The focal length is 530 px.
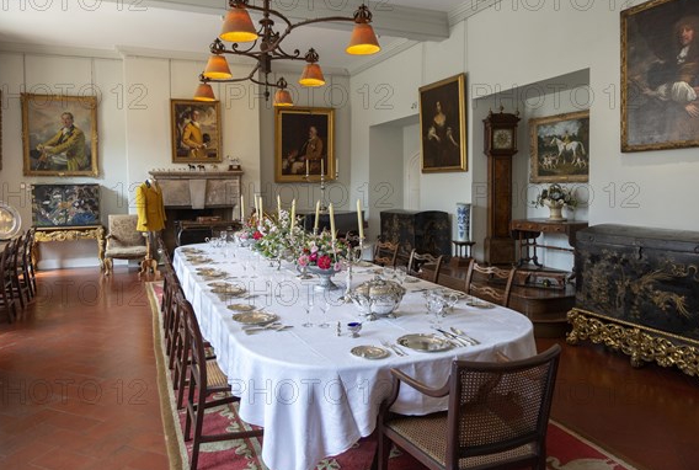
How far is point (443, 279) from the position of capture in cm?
383

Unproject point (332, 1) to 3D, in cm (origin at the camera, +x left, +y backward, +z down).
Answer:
(21, -666, -291)

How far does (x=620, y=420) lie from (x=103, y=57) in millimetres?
9675

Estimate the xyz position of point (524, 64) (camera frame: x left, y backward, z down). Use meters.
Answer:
(-2.01, -6.12, -1.95)

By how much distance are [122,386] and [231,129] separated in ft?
22.5

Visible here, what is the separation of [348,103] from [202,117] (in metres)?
3.03

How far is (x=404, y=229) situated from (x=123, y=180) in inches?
207

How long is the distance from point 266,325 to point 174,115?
792cm

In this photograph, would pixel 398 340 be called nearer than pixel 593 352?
Yes

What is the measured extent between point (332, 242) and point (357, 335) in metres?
1.12

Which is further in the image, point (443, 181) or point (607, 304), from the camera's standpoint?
point (443, 181)

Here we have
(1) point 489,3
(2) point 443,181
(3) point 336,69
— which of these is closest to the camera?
(1) point 489,3

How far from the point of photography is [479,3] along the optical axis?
6.75 metres

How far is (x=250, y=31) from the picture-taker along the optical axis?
3.41 metres

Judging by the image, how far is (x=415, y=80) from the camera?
8.43m

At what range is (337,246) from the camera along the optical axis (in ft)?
11.5

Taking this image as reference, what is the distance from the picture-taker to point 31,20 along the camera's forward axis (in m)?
7.74

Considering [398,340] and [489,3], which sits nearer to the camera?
[398,340]

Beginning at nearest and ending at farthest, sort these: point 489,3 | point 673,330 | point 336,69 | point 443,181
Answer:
point 673,330
point 489,3
point 443,181
point 336,69

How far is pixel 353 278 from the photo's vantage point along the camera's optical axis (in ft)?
12.9

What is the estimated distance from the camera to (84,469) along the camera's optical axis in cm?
276

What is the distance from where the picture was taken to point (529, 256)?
7.25 meters

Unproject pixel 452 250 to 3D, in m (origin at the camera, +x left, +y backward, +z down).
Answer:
(-1.50, -7.84, 0.22)
